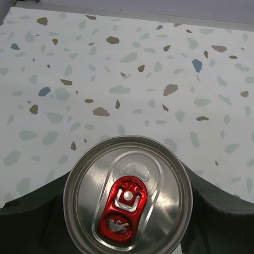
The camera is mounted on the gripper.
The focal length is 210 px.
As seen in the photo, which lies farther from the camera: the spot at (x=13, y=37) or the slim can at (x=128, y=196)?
The spot at (x=13, y=37).
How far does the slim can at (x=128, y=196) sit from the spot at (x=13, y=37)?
12.9 inches.
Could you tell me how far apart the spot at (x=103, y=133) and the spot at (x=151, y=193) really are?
6.4 inches.
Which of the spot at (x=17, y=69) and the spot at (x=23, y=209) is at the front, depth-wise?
The spot at (x=23, y=209).
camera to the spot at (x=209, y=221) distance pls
2.3 inches.
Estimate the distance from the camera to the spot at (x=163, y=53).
10.9 inches.
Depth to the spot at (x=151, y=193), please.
3.3 inches.
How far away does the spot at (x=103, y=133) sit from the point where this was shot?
9.4 inches.
